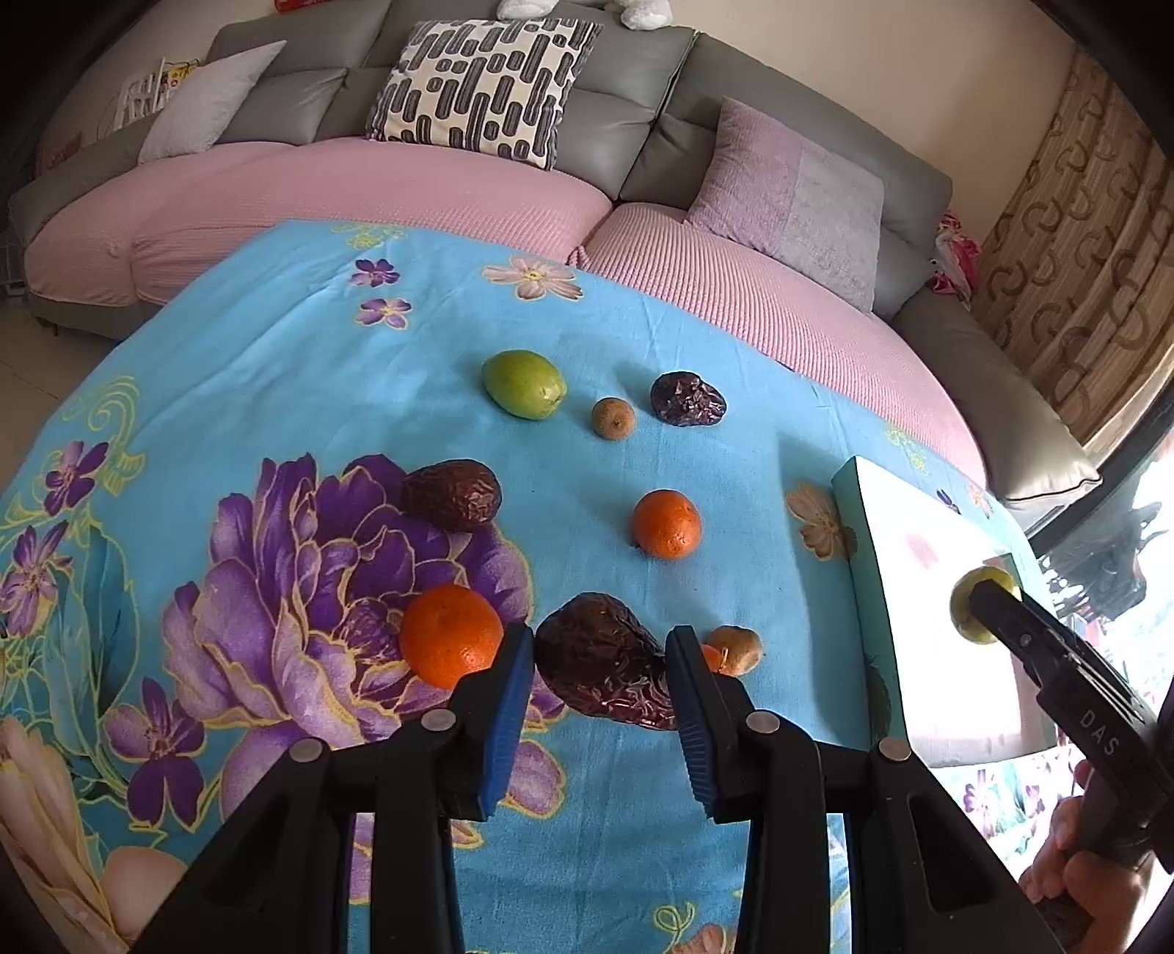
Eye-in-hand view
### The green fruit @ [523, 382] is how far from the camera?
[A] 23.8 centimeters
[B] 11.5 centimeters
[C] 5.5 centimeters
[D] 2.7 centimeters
[A] 23.8 centimeters

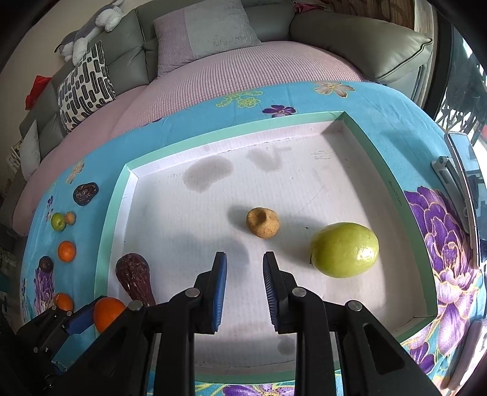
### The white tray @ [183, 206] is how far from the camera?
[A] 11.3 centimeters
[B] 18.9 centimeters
[B] 18.9 centimeters

